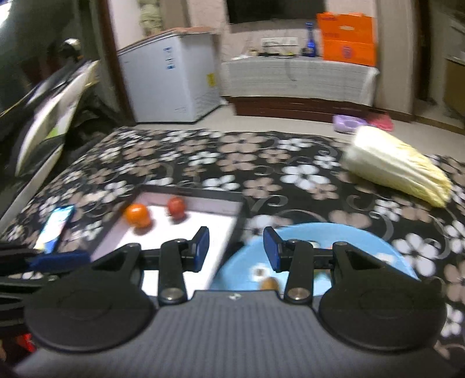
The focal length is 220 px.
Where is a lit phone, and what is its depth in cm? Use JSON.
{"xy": [55, 227], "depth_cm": 30.3}
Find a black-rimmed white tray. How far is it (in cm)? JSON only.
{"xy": [192, 193], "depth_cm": 30.0}
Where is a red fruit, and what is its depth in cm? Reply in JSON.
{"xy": [176, 206], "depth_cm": 29.2}
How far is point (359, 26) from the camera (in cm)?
100.5
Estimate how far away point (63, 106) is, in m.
0.814
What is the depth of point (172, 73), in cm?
163.7
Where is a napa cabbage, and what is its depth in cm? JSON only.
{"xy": [395, 166], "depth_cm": 25.7}
